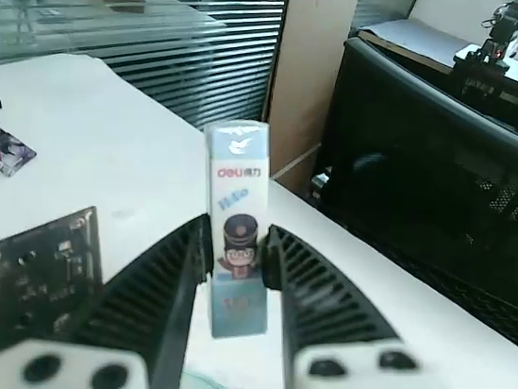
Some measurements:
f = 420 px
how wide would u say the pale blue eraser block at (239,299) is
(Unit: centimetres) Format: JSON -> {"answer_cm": 1.8}
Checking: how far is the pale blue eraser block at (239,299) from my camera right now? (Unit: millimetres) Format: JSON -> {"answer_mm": 137}
